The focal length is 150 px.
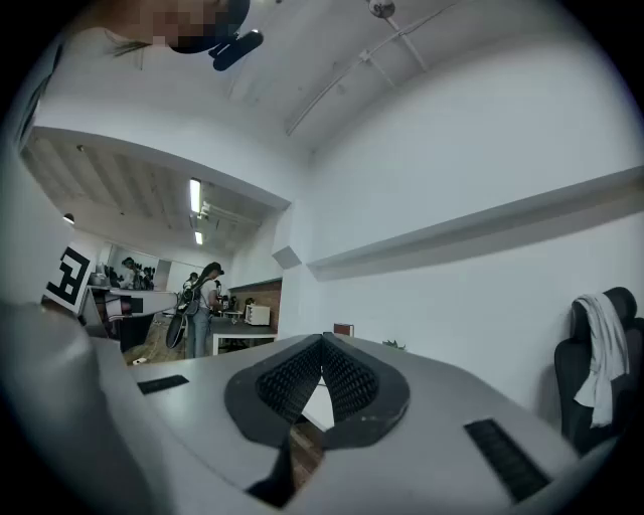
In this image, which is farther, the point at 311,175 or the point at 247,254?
the point at 247,254

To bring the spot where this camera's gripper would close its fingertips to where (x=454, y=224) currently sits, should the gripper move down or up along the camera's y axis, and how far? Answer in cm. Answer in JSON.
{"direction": "up", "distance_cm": 20.7}

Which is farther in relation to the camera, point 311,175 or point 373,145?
point 311,175

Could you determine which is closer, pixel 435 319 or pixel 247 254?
pixel 435 319

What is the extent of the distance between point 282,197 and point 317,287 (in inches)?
37.94

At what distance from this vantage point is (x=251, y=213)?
135.88 inches

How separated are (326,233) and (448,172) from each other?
2.989 ft

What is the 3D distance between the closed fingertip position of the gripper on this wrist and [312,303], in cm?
126.8

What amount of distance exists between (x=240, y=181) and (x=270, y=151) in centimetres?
57.4

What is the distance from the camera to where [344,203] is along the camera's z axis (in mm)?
1139

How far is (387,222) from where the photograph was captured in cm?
80.7

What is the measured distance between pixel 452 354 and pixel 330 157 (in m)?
1.950

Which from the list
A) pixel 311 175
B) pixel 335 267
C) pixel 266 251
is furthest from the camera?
pixel 266 251

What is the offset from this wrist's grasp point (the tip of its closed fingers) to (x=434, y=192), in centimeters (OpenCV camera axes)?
(56.2, -37.6, 51.8)

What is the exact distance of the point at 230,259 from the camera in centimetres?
596.5

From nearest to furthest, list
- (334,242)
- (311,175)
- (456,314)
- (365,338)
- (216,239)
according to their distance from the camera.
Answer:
(456,314), (365,338), (334,242), (311,175), (216,239)

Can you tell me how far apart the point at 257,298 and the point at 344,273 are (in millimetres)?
2265

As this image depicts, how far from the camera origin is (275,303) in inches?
82.47

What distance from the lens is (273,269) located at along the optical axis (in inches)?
81.39

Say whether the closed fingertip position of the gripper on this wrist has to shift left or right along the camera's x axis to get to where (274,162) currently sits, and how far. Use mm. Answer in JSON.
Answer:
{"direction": "left", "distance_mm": 526}

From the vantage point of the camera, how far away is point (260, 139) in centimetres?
140.6

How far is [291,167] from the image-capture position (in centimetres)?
161.8

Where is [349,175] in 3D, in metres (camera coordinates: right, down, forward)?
(0.227, -0.689, 1.176)

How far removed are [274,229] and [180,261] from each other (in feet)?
17.342

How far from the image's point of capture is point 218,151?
1097 millimetres

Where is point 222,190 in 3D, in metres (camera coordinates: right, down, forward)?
(-2.087, -1.404, 2.707)

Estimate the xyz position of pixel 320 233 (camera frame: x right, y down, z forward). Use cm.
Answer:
(-1.8, -20.3, 129.2)
